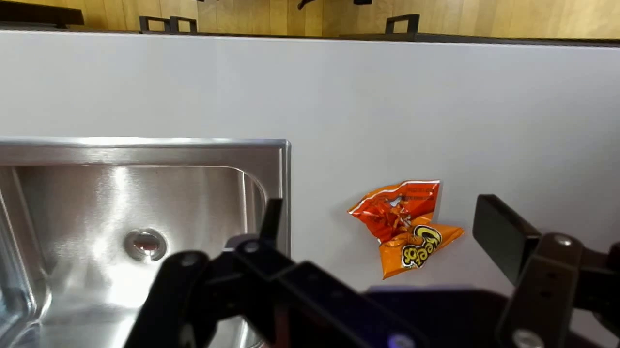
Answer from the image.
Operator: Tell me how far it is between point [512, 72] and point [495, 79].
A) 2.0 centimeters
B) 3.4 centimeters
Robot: A
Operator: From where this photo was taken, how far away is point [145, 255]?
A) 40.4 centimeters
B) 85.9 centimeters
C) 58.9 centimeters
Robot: C
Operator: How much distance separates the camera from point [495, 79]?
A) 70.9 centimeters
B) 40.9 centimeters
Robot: B
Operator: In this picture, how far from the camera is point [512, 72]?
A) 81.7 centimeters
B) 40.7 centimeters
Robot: B
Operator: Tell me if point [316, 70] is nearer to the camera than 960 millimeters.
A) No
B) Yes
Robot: B
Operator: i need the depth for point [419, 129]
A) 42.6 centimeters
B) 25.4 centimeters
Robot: A
